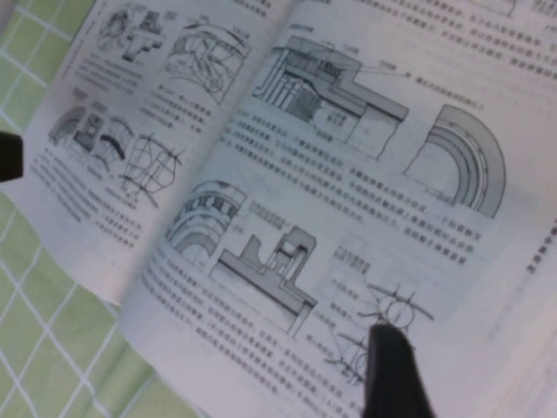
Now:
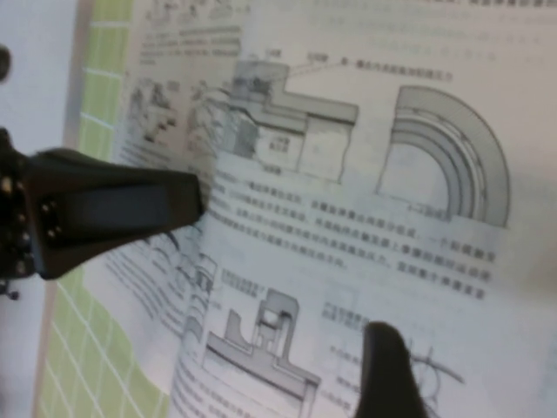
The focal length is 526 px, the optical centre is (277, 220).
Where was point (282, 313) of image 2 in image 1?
[300, 247]
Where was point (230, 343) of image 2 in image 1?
[244, 261]
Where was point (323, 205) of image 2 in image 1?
[359, 173]
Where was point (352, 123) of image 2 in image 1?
[401, 120]
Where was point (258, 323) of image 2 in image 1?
[277, 250]
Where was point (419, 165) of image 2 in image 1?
[442, 162]
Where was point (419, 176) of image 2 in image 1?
[440, 170]
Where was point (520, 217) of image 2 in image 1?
[507, 214]
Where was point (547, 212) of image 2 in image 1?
[525, 215]
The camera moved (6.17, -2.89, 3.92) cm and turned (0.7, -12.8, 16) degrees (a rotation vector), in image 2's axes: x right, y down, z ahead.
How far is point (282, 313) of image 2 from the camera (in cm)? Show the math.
In image 1: (300, 247)
Lens distortion: small
Corrected for the turn = (300, 247) rotated by (-0.7, 12.8, -16) degrees = (427, 230)
Parallax in x = 427 − 282 = 145 px
Pixels from centre = 427 − 277 = 150 px
Depth = (focal length × move right − pixels from centre × move ahead) / parallax = (526 × 6.17 − 150 × 3.92) / 145 = (3245.42 − 588) / 145 = 2657.42 / 145 = 18.3 cm
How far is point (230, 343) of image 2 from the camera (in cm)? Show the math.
In image 1: (244, 261)
Lens distortion: small
Corrected for the turn = (244, 261) rotated by (-0.7, 12.8, -16) degrees = (375, 259)
Parallax in x = 375 − 230 = 145 px
Pixels from centre = 375 − 277 = 98 px
Depth = (focal length × move right − pixels from centre × move ahead) / parallax = (526 × 6.17 − 98 × 3.92) / 145 = (3245.42 − 384.16) / 145 = 2861.26 / 145 = 19.7 cm
